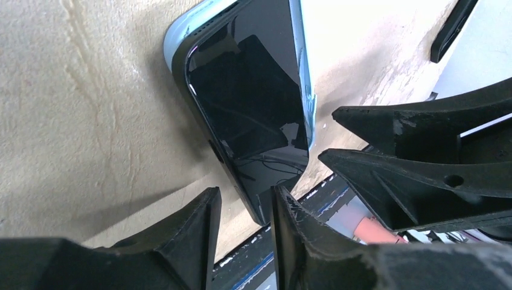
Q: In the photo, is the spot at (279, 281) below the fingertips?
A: Yes.
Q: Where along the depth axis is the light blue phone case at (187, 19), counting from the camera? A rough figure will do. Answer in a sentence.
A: The distance from the camera to the light blue phone case is 99 millimeters.
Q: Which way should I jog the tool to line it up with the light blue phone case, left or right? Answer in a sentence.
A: In this image, the light blue phone case sits on the gripper's left.
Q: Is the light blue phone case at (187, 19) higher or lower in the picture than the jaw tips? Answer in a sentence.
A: The light blue phone case at (187, 19) is higher in the picture.
